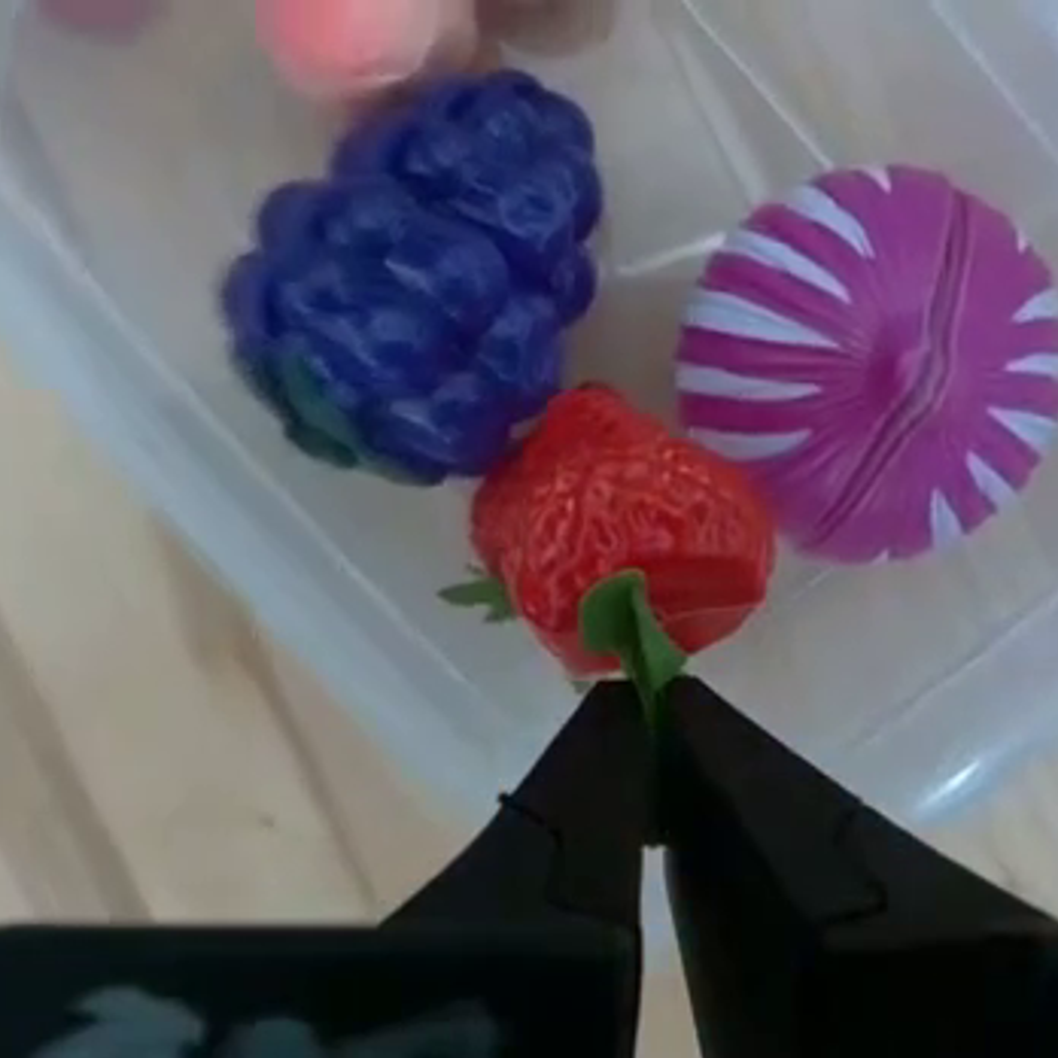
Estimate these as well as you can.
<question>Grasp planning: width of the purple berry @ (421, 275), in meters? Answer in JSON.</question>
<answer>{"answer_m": 0.045}</answer>
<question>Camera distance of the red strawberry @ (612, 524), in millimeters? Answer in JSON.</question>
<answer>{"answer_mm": 118}</answer>
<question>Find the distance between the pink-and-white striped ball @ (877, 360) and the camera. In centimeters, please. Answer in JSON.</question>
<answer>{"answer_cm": 12.3}</answer>
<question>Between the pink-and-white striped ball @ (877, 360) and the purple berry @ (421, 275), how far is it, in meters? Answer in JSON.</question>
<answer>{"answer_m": 0.059}</answer>
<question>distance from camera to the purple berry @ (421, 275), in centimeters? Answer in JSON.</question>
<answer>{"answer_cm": 12.7}</answer>
